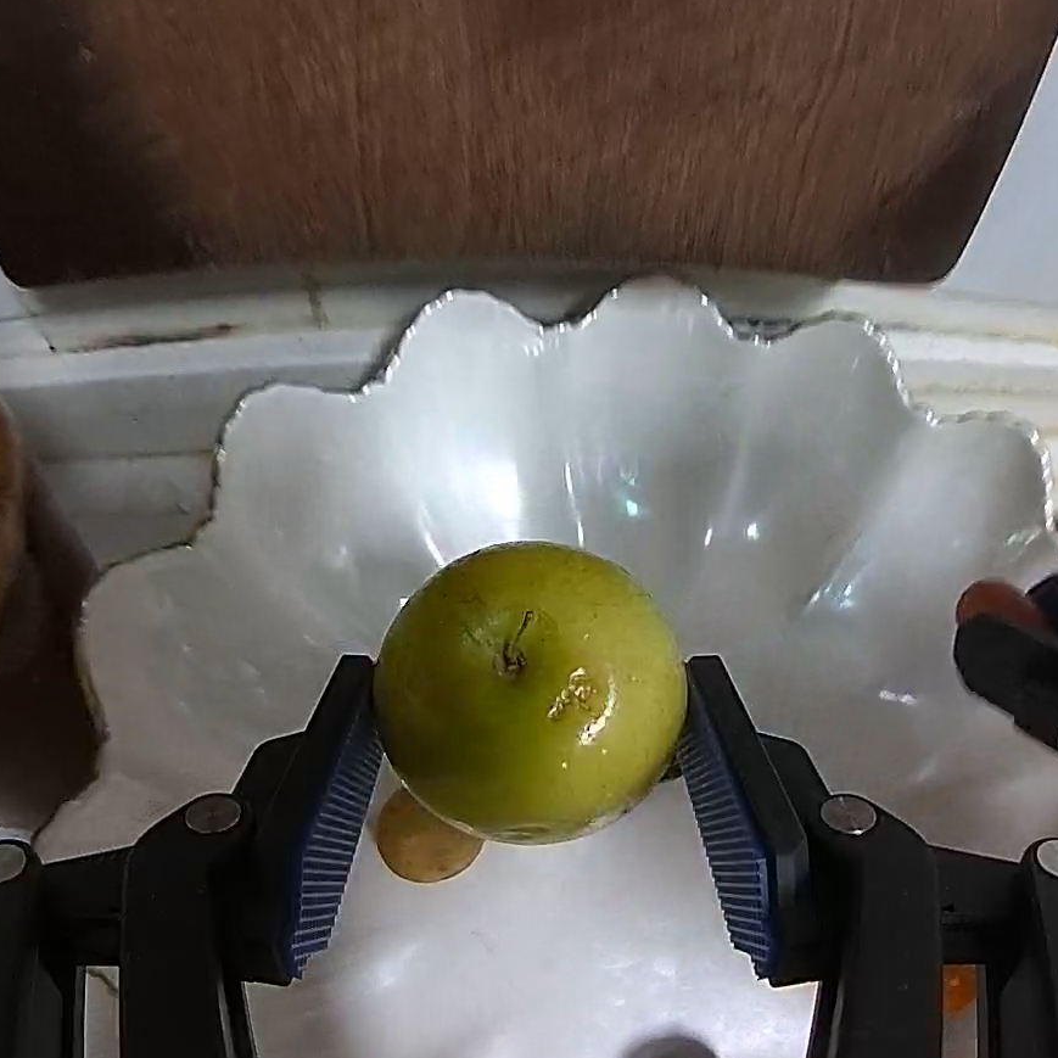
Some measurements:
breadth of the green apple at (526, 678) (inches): 2
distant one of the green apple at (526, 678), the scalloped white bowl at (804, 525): scalloped white bowl
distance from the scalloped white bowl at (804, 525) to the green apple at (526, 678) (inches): 6
